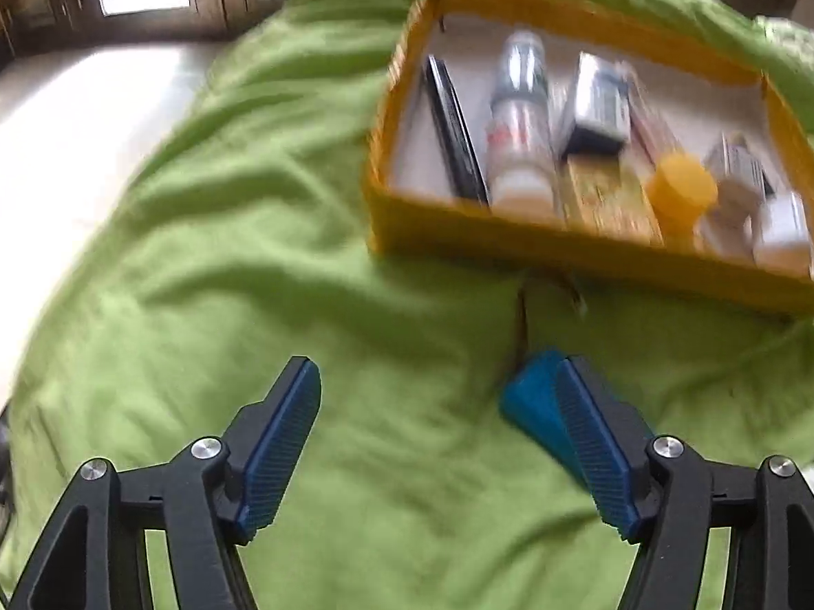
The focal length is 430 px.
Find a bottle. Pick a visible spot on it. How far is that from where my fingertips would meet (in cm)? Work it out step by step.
Where the fingertips would meet: pixel (436, 362), depth ≈ 13.1 cm
Bottle: pixel (520, 153), depth ≈ 19.2 cm
Forward = object depth − fingertip depth = 19.2 − 13.1 = 6.1 cm
Right of the fingertips ≈ 3.9 cm
Down from the fingertips ≈ -8.1 cm
Total distance = √(forward² + right² + down²) = √(6.1² + 3.9² + (-8.1)²) = 10.9 cm
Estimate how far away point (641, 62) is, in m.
0.305
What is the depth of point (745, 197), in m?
0.206
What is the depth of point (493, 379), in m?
0.170
